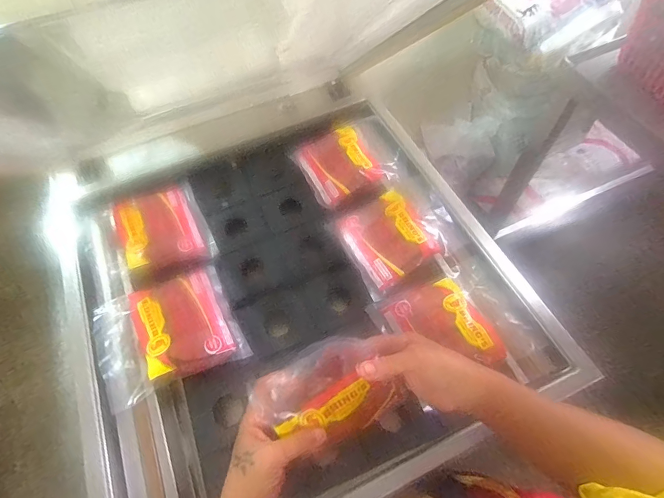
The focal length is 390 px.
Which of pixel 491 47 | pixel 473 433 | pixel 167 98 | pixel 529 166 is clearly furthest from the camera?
pixel 529 166

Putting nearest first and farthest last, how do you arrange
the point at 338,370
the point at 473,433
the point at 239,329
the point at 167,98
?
1. the point at 338,370
2. the point at 473,433
3. the point at 239,329
4. the point at 167,98

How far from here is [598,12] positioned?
1.05m

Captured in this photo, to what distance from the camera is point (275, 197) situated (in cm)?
65.1

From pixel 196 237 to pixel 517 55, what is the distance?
1.03 m

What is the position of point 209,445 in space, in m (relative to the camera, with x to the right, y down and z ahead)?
(-0.149, 0.239, 0.476)

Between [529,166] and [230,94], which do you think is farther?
[529,166]

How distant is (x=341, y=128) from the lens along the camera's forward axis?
0.67 meters

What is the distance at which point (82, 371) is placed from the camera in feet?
1.57

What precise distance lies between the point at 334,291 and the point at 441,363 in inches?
8.55

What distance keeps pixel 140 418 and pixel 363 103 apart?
1.978ft

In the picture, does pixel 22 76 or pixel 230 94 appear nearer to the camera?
pixel 22 76

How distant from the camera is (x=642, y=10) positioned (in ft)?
2.21

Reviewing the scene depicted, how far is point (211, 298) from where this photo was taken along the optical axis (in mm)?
543

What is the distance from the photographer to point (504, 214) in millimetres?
1550

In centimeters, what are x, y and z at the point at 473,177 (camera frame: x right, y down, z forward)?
(52.4, -26.8, 146.8)

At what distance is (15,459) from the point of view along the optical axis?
1172 mm

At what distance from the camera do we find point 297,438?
37.7 centimetres

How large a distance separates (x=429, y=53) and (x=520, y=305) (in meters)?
1.04

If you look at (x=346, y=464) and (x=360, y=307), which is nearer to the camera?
(x=346, y=464)

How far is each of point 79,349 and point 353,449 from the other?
0.36 metres

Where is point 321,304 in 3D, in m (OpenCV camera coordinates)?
(-0.017, 0.079, 0.563)

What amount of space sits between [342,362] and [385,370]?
0.05 metres
